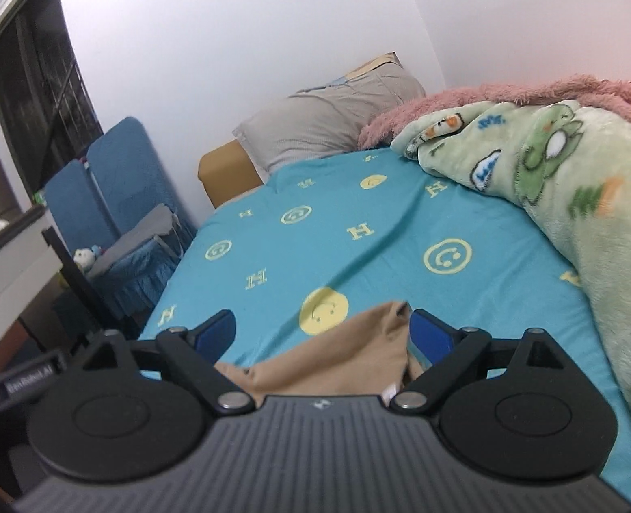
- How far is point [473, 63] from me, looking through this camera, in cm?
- Around 77.6 centimeters.
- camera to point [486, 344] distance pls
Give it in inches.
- Looks like 3.1 inches.
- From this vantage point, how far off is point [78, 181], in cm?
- 113.2 centimeters or so.
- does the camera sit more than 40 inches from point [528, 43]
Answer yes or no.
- no
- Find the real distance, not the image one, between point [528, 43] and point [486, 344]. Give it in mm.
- My estimate is 850 millimeters.
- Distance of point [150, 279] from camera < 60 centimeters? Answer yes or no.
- no
